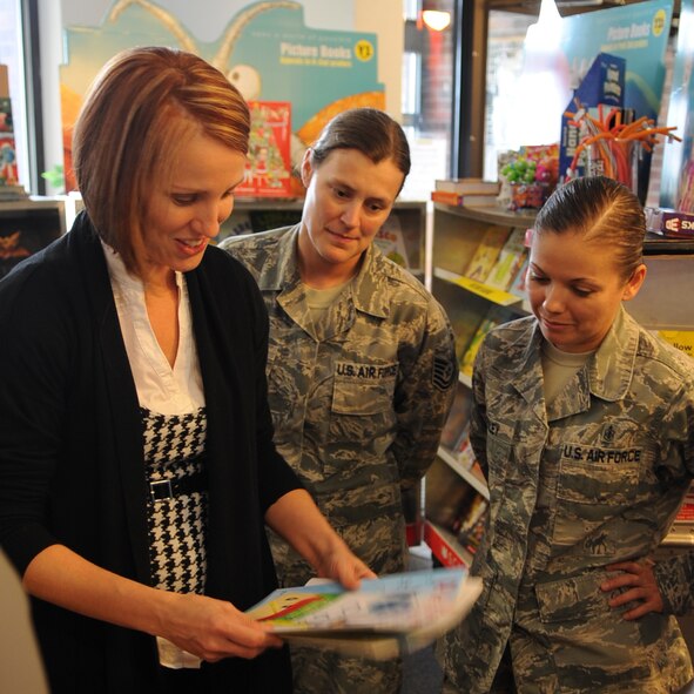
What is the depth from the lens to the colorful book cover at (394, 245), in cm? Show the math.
Edges: (394, 214), (408, 269)
Actual size across the view ≈ 26.4 cm
Apparent size = √((408 − 394)² + (269 − 214)²) = 57 px
Focal length ≈ 830 px
Distance from the camera = focal length × actual size ÷ apparent size = 830 × 26.4 ÷ 57 = 384.4 cm
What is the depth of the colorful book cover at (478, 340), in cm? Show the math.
Edges: (506, 308), (459, 372)
Actual size across the view ≈ 32.6 cm
Apparent size = √((506 − 459)² + (372 − 308)²) = 79 px
Distance from the camera = focal length × actual size ÷ apparent size = 830 × 32.6 ÷ 79 = 342.5 cm
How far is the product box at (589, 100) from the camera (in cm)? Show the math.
Edges: (624, 60), (558, 174)
Actual size across the view ≈ 40.0 cm
Apparent size = √((624 − 558)² + (174 − 60)²) = 132 px
Distance from the camera = focal length × actual size ÷ apparent size = 830 × 40.0 ÷ 132 = 251.5 cm
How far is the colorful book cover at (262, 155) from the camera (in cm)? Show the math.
Edges: (268, 101), (265, 198)
Actual size across the view ≈ 40.2 cm
Apparent size = √((268 − 265)² + (198 − 101)²) = 97 px
Distance from the camera = focal length × actual size ÷ apparent size = 830 × 40.2 ÷ 97 = 344.0 cm
